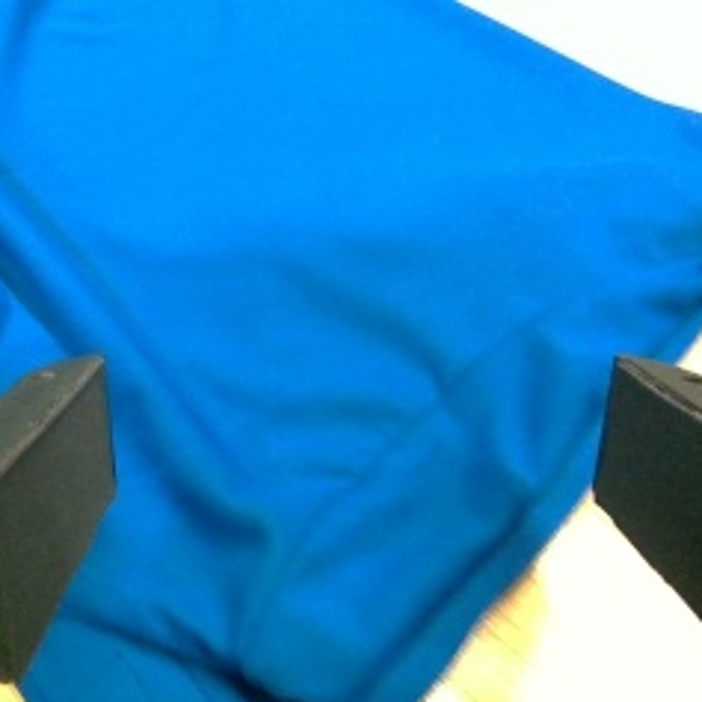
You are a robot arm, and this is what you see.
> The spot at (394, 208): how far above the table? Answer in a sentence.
Measured up from the table, the spot at (394, 208) is at 0 millimetres.
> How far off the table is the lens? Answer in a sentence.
The camera is 121 millimetres above the table.
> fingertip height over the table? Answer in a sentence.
To bring its tips level with the table, the hand must descend 23 millimetres.
